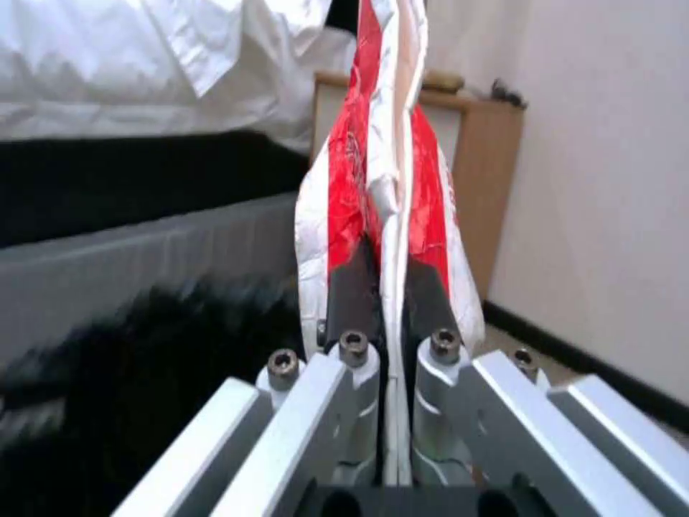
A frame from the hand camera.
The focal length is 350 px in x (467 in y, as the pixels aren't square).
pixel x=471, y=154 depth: 26.4 inches
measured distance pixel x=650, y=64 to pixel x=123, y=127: 39.5 inches
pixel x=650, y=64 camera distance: 27.2 inches
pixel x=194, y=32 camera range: 24.2 inches
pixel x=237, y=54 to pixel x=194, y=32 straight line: 3.0 inches
